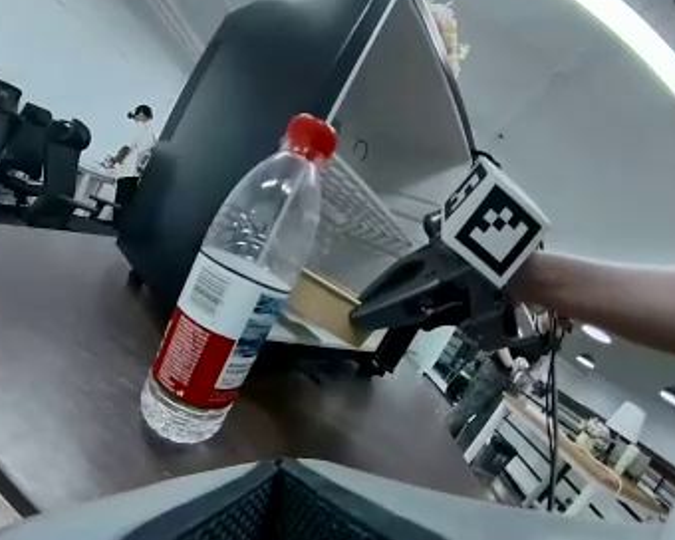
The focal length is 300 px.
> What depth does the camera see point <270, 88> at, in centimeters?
29.2
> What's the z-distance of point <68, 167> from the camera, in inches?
57.0
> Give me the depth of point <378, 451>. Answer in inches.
11.9
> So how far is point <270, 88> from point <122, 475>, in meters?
0.357
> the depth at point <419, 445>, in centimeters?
37.4
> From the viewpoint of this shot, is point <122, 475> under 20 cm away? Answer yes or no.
yes
